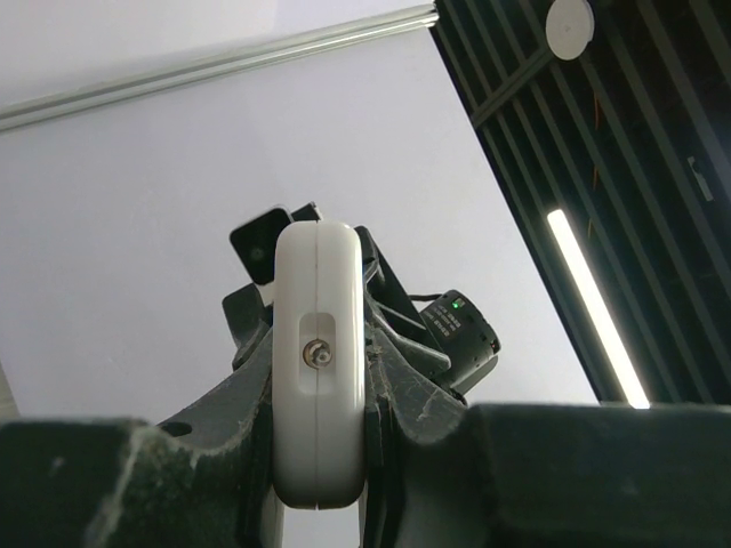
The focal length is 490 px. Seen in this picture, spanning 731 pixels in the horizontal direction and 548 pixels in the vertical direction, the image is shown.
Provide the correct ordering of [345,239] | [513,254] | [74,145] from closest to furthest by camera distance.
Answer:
[345,239], [74,145], [513,254]

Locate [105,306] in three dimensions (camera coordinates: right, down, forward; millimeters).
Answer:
(-415, 52, 761)

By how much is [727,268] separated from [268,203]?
1.920 metres

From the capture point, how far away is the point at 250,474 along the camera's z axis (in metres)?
0.071

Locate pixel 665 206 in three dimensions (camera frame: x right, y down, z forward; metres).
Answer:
(1.239, -0.282, 2.099)

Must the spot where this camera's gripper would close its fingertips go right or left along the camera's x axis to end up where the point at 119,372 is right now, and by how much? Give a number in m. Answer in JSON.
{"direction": "left", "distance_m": 0.375}

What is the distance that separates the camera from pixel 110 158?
0.805 m

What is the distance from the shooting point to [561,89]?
2278 millimetres

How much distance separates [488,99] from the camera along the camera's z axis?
2.738m

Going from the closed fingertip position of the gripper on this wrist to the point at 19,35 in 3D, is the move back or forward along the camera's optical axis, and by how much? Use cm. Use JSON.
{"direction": "forward", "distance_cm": 48.1}

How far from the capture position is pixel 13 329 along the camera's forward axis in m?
0.714

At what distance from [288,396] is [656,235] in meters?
2.534

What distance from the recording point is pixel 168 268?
2.628ft

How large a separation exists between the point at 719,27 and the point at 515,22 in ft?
3.097

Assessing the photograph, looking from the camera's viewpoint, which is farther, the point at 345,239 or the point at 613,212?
the point at 613,212

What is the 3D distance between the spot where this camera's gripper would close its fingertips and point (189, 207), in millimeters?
753

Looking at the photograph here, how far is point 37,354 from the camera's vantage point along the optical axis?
71.8 centimetres

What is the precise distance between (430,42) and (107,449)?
1.120 metres

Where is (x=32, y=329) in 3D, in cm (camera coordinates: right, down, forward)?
(-51.0, 8.5, 72.2)

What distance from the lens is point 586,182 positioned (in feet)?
7.846

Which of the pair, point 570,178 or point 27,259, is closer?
point 27,259

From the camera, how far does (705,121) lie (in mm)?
1841

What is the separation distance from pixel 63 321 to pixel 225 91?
48.2 centimetres

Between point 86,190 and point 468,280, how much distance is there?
69.3 cm

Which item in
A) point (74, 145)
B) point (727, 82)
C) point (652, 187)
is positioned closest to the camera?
point (74, 145)

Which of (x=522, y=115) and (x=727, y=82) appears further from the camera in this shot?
(x=522, y=115)

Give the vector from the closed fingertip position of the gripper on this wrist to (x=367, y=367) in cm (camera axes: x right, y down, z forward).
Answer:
(1.2, 0.1, -4.5)
